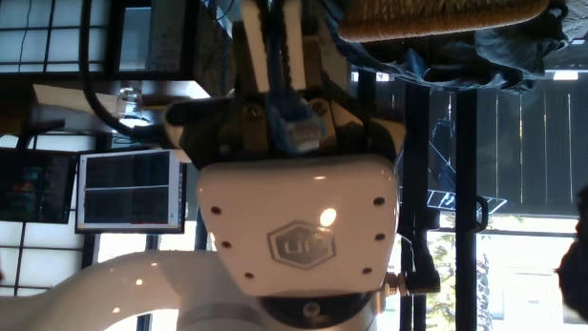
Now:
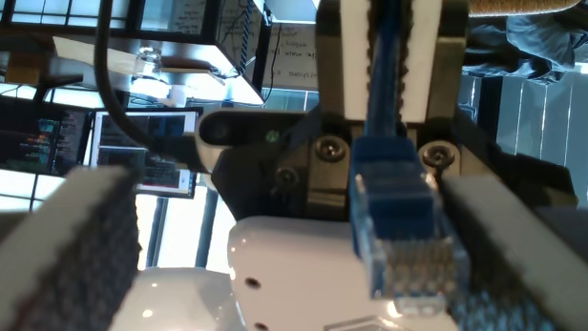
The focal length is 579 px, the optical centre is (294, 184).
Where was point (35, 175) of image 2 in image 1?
[23, 223]
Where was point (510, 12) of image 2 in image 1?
[476, 27]
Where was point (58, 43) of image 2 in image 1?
[38, 90]
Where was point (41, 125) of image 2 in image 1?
[26, 173]
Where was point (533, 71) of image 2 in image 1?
[505, 81]
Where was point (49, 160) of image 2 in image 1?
[35, 207]
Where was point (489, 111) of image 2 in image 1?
[466, 123]
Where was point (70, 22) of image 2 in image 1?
[48, 69]
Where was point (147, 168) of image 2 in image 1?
[135, 206]
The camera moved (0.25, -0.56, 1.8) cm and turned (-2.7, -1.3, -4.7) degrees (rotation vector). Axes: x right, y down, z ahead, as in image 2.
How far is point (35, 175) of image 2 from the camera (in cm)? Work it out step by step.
Match in image 1: (23, 223)
Lens distortion: small
Corrected for the turn = (23, 223) rotated by (2.7, 1.3, 4.7) degrees = (38, 174)
Parallax in x = 38 - 35 = 3 px, too small to triangulate
Depth by eye ≈ 231.6 cm
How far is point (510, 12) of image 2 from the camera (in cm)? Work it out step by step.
Match in image 1: (476, 27)
Lens distortion: small
Corrected for the turn = (476, 27) rotated by (2.7, 1.3, 4.7) degrees = (507, 12)
Parallax in x = 507 - 510 = -3 px, too small to triangulate
Depth by eye ≈ 123.6 cm
